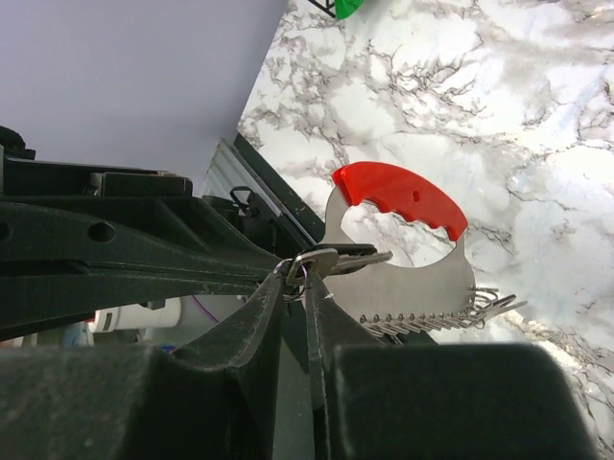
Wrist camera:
Input: depth from camera for the surface at (222, 138)
A rough figure will do.
Output: About 75 cm.
Input: depth from camera for the surface at (19, 211)
A rough figure will do.
Output: About 13 cm.
Input: depth from camera for the surface at (189, 65)
A rough figure will do.
Output: About 64 cm.
Input: depth from camera for the surface at (556, 172)
A rough figure will do.
Output: About 29 cm.
Input: depth from camera for the surface at (271, 316)
A rough figure will do.
Output: About 10 cm.
